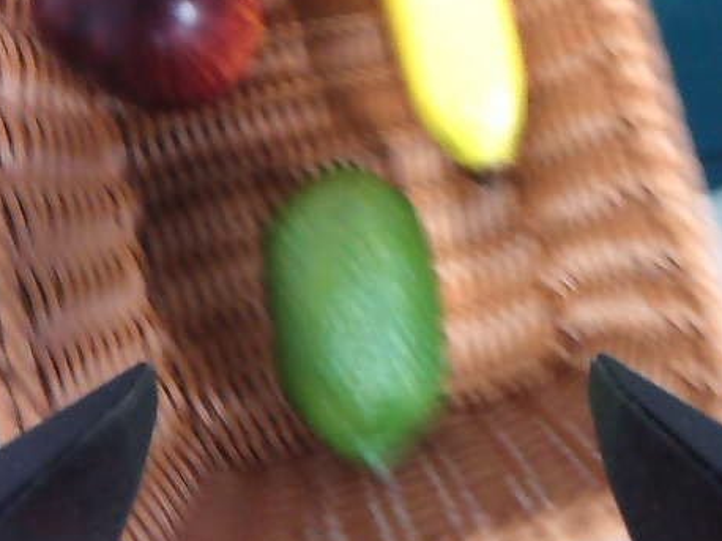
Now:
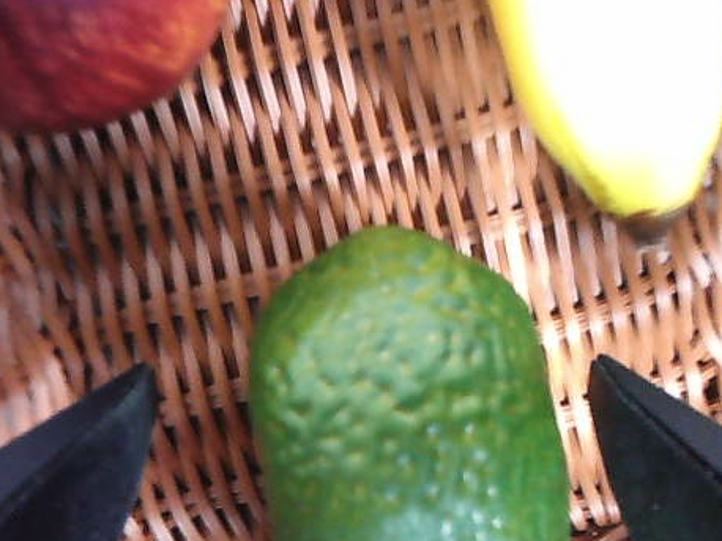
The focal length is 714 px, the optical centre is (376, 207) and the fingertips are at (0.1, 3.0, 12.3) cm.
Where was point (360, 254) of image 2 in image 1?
[330, 181]
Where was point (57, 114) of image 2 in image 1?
[175, 96]
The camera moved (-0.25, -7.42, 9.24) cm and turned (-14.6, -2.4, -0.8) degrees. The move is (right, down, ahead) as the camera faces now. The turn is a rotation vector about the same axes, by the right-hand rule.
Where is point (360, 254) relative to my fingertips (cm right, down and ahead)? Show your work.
In image 1: (330, 181)
Lens distortion: small
Without the rotation = (330, 181) rotated by (14.6, 2.4, 0.8) degrees = (360, -7)
Shift in y = -7 - 254 = -261 px
Pixels from centre = -7 - 207 = -214 px
Depth = (focal length * move down - pixels from centre * move ahead) / shift = (714 * (-7.42) - (-214) * 9.24) / (-261) = (-5297.88 - (-1977.36)) / (-261) = -3320.52 / (-261) = 12.7 cm
Right of the camera = (x - centre x) * depth / focal length = (360 - 376) * 12.7 / 714 = -0.3 cm
Down from the camera = (y - centre y) * depth / focal length = (254 - 207) * 12.7 / 714 = 0.8 cm
Offset = (right, down, depth) - fingertips = (-0.3, 0.8, 12.7) - (0.1, 3.0, 12.3) = (-0.4, -2.2, 0.4) cm
Between the fingers? no
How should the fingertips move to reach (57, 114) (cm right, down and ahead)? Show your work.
In image 1: (175, 96)
Lens distortion: small
Without the rotation = (175, 96) rotated by (14.6, 2.4, 0.8) degrees = (196, -103)
Shift in y = -103 - 114 = -217 px
Pixels from centre = -103 - 207 = -310 px
Depth = (focal length * move down - pixels from centre * move ahead) / shift = (714 * (-7.42) - (-310) * 9.24) / (-217) = (-5297.88 - (-2864.4)) / (-217) = -2433.48 / (-217) = 11.2 cm
Right of the camera = (x - centre x) * depth / focal length = (57 - 376) * 11.2 / 714 = -5.0 cm
Down from the camera = (y - centre y) * depth / focal length = (114 - 207) * 11.2 / 714 = -1.5 cm
Offset = (right, down, depth) - fingertips = (-5.0, -1.5, 11.2) - (0.1, 3.0, 12.3) = (-5.1, -4.5, -1.1) cm
Between the fingers? no
